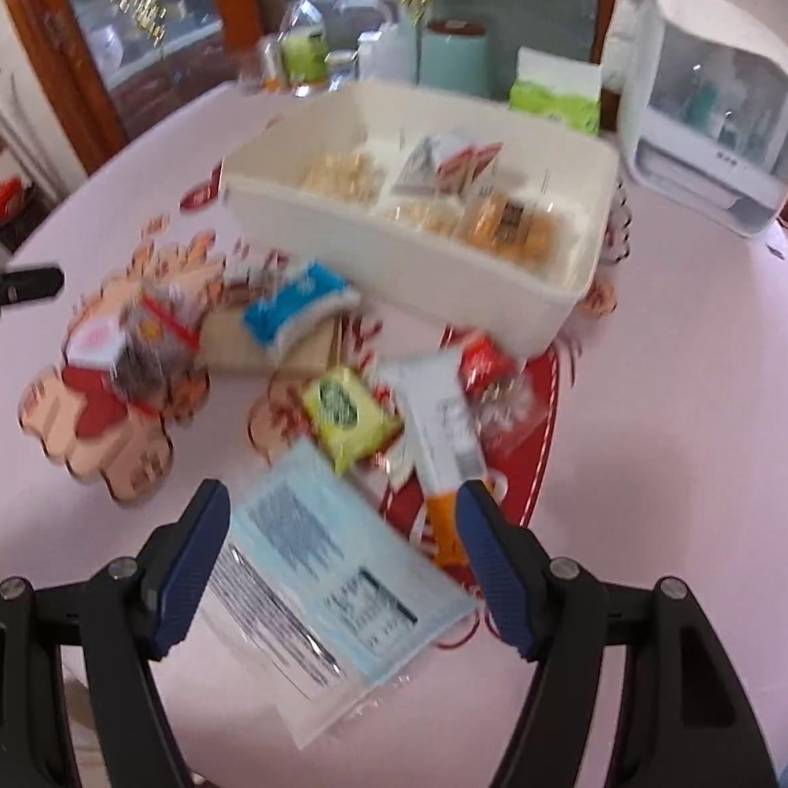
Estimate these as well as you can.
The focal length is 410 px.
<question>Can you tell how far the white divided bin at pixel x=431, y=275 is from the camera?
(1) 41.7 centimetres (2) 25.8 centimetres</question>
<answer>2</answer>
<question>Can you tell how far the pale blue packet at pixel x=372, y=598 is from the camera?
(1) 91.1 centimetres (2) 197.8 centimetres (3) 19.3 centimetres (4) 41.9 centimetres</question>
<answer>3</answer>
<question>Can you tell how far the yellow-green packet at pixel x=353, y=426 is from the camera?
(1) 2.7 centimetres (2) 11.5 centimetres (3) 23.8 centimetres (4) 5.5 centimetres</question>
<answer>3</answer>
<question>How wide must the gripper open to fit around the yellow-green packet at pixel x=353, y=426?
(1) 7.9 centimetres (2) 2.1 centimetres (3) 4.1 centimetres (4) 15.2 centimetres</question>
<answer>3</answer>
